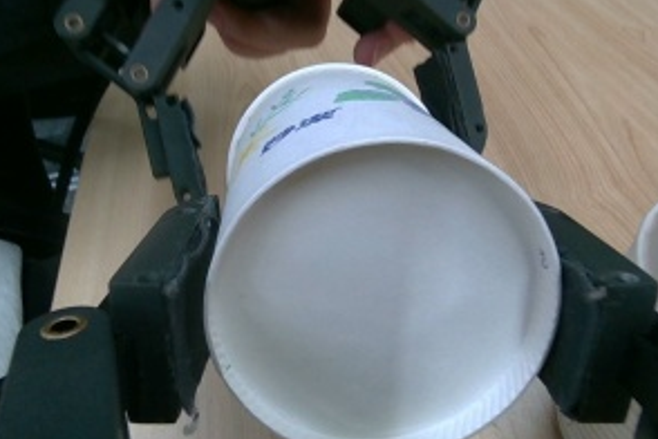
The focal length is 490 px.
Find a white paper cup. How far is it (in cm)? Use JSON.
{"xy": [383, 294], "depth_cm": 7.8}
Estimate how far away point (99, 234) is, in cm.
30.4
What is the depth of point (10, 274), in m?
0.320
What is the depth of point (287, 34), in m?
0.188
